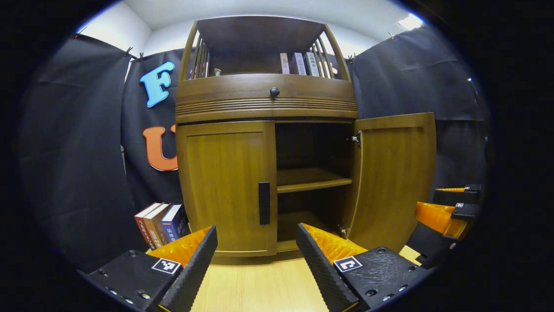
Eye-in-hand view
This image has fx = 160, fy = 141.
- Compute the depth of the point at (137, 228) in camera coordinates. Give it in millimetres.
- The depth is 577 mm.
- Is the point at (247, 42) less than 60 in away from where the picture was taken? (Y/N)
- Y
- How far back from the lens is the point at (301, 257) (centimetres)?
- Roughly 51.9 cm.
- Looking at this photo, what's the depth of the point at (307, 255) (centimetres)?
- That's 11.0 cm.
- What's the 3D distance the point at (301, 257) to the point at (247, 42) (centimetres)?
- ~112.2 cm
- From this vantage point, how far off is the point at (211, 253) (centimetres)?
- Maybe 11.1 cm.
